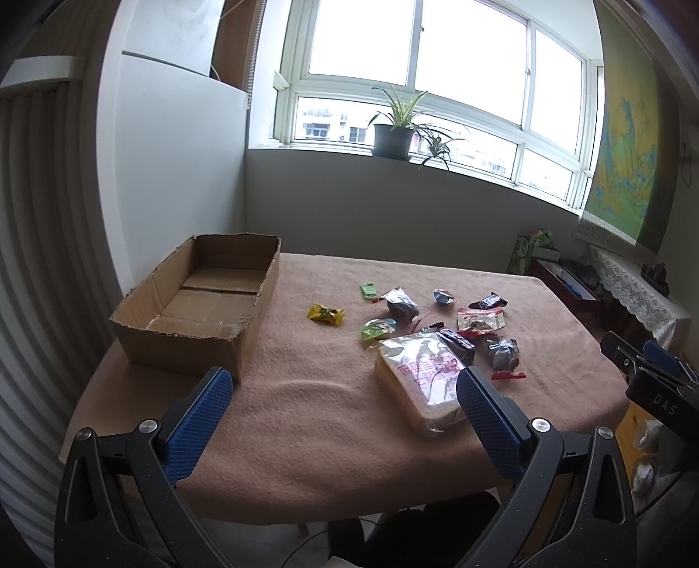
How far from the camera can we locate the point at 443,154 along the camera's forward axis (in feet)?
2.19

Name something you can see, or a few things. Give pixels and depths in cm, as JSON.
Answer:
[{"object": "open brown cardboard box", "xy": [197, 301], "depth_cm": 35.2}, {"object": "pink-cloth-covered table", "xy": [306, 419], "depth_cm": 22.6}, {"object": "small yellow candy wrapper", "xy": [326, 313], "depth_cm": 36.3}]

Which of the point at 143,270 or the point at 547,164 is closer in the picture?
the point at 143,270

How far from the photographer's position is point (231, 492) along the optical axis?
0.509 feet

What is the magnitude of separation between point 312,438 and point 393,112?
0.96 m

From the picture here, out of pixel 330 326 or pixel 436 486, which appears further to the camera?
pixel 330 326

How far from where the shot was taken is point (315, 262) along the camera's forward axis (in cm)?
50.1

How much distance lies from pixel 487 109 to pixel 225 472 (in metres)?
2.08

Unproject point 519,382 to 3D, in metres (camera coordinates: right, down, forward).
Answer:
(0.226, 0.120, 0.279)

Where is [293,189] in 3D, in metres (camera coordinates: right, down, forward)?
(-0.171, -0.341, 0.855)

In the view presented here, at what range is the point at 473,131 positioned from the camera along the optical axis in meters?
1.41

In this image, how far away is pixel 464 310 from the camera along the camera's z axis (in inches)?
16.40

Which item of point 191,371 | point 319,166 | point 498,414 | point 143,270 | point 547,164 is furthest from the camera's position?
point 547,164

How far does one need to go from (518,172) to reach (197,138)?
1972mm

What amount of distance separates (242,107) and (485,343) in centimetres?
87.8

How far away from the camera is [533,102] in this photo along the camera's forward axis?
1.20 m

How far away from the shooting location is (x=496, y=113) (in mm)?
1328

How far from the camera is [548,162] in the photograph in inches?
57.49
